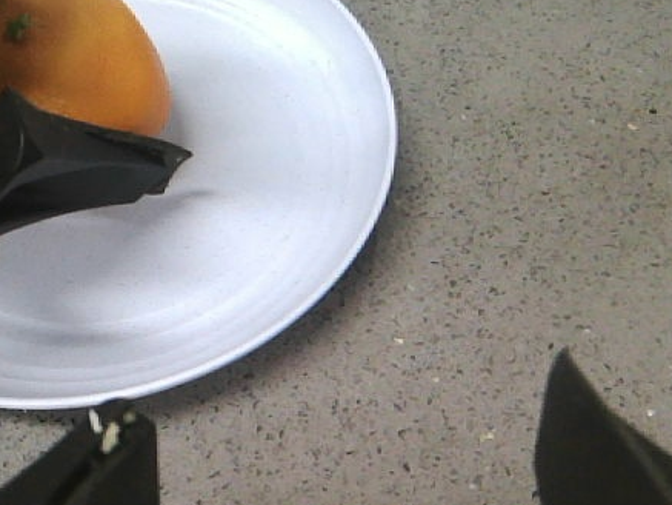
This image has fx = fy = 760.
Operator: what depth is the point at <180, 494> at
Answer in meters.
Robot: 0.240m
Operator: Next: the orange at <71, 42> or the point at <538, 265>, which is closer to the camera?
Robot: the orange at <71, 42>
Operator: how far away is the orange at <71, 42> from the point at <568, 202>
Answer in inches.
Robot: 7.7in
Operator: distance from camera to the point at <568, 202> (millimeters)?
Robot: 309mm
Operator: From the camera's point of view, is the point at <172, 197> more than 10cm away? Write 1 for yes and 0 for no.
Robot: 1
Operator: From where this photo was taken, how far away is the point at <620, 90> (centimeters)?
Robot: 34.4cm
